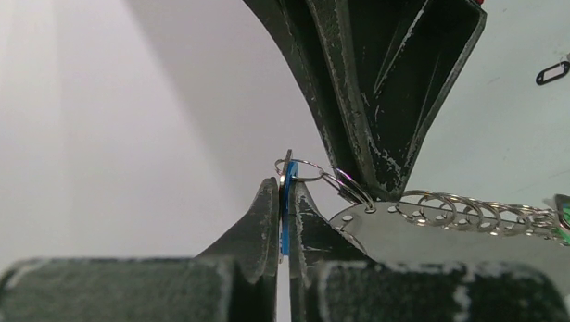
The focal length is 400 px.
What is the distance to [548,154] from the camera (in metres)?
0.460

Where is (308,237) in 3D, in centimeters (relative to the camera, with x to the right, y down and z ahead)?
(0.5, 1.7, 9.1)

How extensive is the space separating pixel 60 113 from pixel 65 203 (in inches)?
6.16

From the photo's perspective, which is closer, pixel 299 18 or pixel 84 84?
pixel 299 18

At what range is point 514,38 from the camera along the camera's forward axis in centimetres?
59.3

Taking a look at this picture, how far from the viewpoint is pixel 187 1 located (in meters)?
0.822

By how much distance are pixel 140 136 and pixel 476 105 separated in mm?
579

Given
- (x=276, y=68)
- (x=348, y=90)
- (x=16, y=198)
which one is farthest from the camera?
(x=276, y=68)

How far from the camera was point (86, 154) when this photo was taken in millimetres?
689

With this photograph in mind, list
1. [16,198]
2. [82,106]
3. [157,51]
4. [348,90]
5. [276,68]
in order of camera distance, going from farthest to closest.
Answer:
[276,68] → [157,51] → [82,106] → [16,198] → [348,90]

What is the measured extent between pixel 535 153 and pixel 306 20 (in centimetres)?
44.7

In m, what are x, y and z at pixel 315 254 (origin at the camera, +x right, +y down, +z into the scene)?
(0.006, 0.019, 0.081)

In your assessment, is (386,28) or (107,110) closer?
(386,28)

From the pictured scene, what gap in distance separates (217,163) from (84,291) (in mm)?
740

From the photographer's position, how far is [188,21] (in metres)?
0.811

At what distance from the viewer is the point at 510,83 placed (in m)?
0.569

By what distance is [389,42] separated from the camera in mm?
143

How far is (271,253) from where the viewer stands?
0.083 m

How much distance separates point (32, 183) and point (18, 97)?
15.1 cm

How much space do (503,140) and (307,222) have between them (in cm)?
52.9

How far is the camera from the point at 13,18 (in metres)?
0.695

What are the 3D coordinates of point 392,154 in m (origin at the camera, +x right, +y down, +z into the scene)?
(0.037, -0.002, 0.137)

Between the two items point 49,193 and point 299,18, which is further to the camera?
point 49,193
